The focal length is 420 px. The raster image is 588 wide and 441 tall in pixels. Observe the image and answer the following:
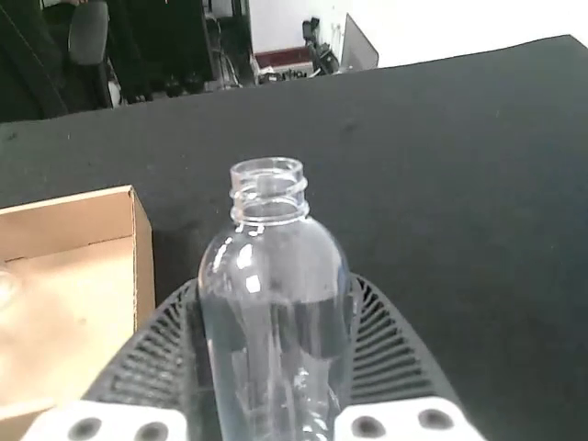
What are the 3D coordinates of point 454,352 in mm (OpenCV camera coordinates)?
(102, 83, 257)

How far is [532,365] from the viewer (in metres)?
0.249

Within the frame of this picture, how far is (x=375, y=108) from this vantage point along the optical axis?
39.9 centimetres

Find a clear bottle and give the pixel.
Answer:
[271,304]

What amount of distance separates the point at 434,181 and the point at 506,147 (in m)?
0.075

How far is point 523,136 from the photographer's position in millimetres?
362

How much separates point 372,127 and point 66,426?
0.353 m

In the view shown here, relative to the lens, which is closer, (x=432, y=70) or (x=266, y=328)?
(x=266, y=328)

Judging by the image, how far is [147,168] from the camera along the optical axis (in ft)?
1.231

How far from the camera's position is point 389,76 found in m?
0.424

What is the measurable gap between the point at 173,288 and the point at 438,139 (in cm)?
25.6

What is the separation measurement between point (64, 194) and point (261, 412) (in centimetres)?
31.7

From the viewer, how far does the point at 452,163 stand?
351mm

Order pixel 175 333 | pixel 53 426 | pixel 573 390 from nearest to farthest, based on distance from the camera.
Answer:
pixel 53 426 < pixel 175 333 < pixel 573 390

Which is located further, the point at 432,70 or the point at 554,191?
the point at 432,70

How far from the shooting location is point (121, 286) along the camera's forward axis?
301mm

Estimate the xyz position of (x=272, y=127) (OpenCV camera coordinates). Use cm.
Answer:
(-1.5, -8.5, 39.5)

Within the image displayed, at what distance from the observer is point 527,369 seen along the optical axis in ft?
0.813
